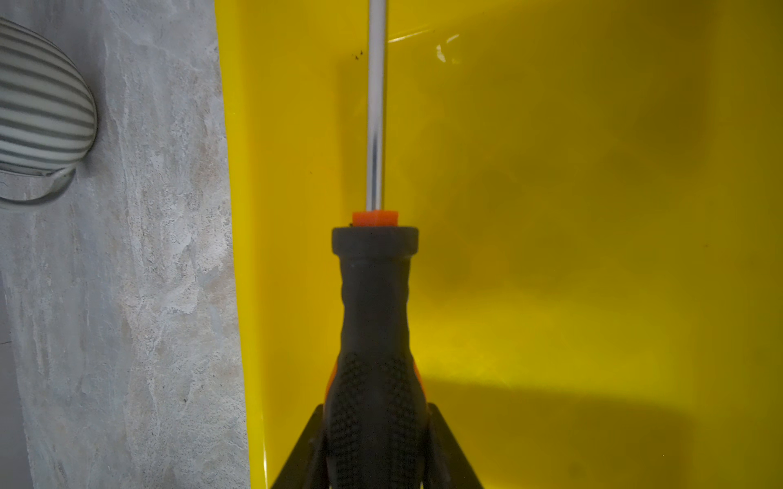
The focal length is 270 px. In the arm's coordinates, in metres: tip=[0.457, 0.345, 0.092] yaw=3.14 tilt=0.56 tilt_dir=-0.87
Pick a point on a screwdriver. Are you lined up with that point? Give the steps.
Screwdriver: at (376, 440)
Going straight down, the gripper lands at: (376, 416)
Offset right in the image ≈ 0.009 m
Offset up in the image ≈ 0.009 m, after correcting for the viewing angle (in raw pixels, the point is below the landing spot)
Image right, in the arm's axes = (cos(yaw), sin(yaw)) = (cos(3.14), sin(3.14)) = (-1.000, 0.002)
Image up, in the arm's axes = (-sin(yaw), cos(yaw)) = (-0.002, -1.000)
Move = offset right · image right + offset up · image up = 0.009 · (-1.000, 0.002) + 0.009 · (-0.002, -1.000) = (-0.009, -0.009) m
Goal = tip + move = (0.457, 0.345) + (-0.009, -0.009) = (0.448, 0.336) m
Length of the move = √((-0.009)² + (-0.009)²) = 0.013 m
Lined up (within 0.02 m)? 0.013 < 0.02, so yes
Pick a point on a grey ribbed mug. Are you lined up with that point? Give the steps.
Grey ribbed mug: at (61, 107)
Going straight down, the gripper lands at: (376, 416)
Offset right in the image ≈ -0.287 m
Offset up in the image ≈ 0.162 m
Image right, in the arm's axes = (cos(yaw), sin(yaw)) = (cos(3.14), sin(3.14)) = (-1.000, 0.002)
Image up, in the arm's axes = (-sin(yaw), cos(yaw)) = (-0.002, -1.000)
Move = offset right · image right + offset up · image up = -0.287 · (-1.000, 0.002) + 0.162 · (-0.002, -1.000) = (0.287, -0.163) m
Goal = tip + move = (0.457, 0.345) + (0.287, -0.163) = (0.744, 0.182) m
Length of the move = √(0.287² + (-0.163)²) = 0.330 m
Lined up (within 0.02 m)? 0.330 ≥ 0.02, so no
